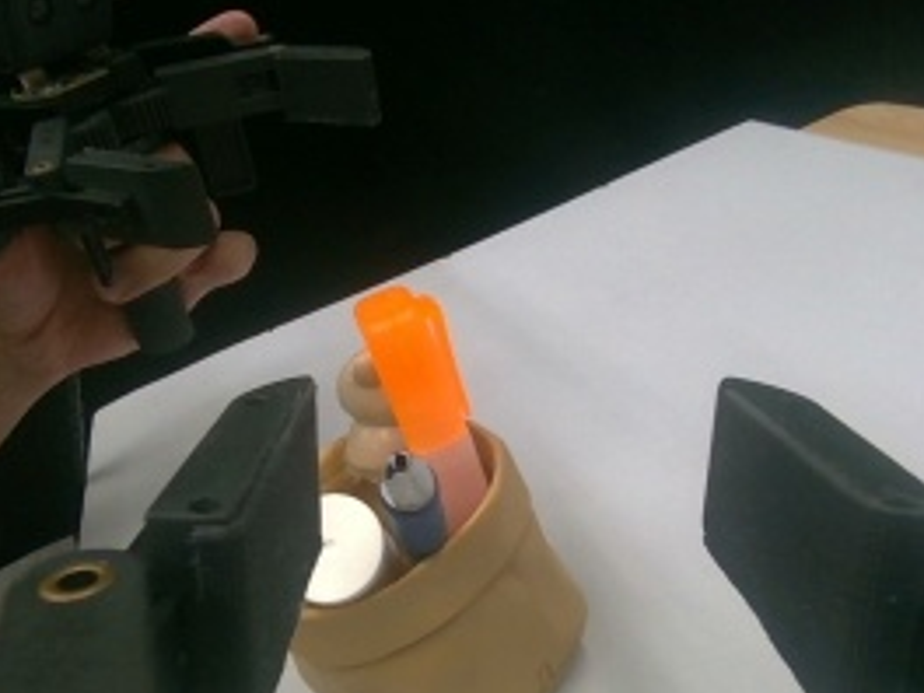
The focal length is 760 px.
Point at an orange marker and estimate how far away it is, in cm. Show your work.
Location: (400, 316)
Endpoints: (396, 419), (464, 392)
Apparent span = sqrt((464 - 396)**2 + (419 - 392)**2) = 73 px
True span ~ 1.8 cm
Distance from the camera = focal length * true span / apparent span = 760 * 1.8 / 73 = 18.7 cm
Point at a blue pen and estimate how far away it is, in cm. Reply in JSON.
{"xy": [411, 484], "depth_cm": 13.6}
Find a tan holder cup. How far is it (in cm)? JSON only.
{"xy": [432, 659], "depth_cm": 18.4}
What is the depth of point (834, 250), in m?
0.378
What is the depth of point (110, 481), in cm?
40.2
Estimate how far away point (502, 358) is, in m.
0.387
